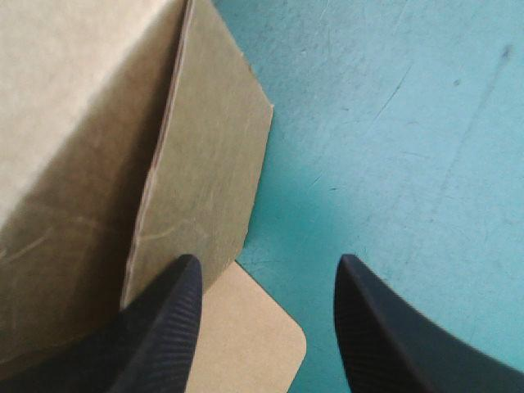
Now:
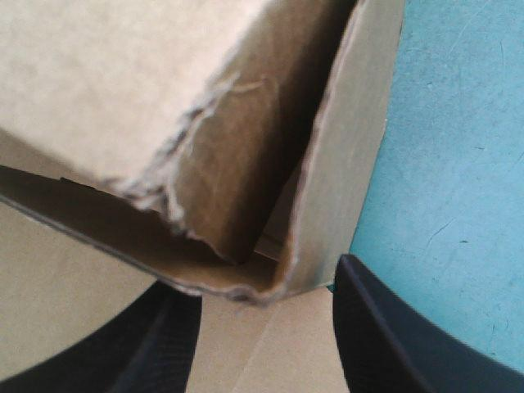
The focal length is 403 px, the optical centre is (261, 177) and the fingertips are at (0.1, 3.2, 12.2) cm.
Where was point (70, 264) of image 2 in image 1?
out of view
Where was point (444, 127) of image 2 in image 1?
[316, 91]
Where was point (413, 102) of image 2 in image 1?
[290, 69]
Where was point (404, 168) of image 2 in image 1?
[285, 129]
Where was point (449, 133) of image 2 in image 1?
[320, 96]
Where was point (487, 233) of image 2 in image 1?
[350, 181]
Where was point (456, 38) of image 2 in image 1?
[325, 5]
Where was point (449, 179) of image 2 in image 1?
[322, 137]
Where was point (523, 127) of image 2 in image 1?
[379, 89]
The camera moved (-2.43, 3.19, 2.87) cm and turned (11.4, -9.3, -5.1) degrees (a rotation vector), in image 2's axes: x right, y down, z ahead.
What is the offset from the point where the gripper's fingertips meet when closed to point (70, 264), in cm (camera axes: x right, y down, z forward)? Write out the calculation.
In image 1: out of view, so can't triangulate
Estimated depth ≈ 29.0 cm
Right of the camera ≈ -13.6 cm
Down from the camera ≈ 6.2 cm
Offset = (right, down, depth) - fingertips = (-13.6, 6.2, 29.0) - (0.1, 3.2, 12.2) = (-13.7, 3.0, 16.8) cm
If I closed now, would that point be between the fingertips? no
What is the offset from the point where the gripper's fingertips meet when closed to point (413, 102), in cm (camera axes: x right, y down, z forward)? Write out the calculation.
In image 1: (290, 69)
Lens distortion: small
With the camera's turn undone = (290, 69) rotated by (-11.4, 9.3, 5.1) degrees = (361, 156)
Shift in y = 156 - 102 = 54 px
Pixels from centre = 156 - 177 = -21 px
Depth = (focal length × move down - pixels from centre × move ahead) / shift = (403 × 3.19 - (-21) × 2.87) / 54 = (1285.57 - (-60.27)) / 54 = 1345.84 / 54 = 24.9 cm
Right of the camera = (x - centre x) × depth / focal length = (413 - 261) × 24.9 / 403 = 9.4 cm
Down from the camera = (y - centre y) × depth / focal length = (102 - 177) × 24.9 / 403 = -4.6 cm
Offset = (right, down, depth) - fingertips = (9.4, -4.6, 24.9) - (0.1, 3.2, 12.2) = (9.3, -7.8, 12.7) cm
If I closed now, would that point be between the fingertips? no
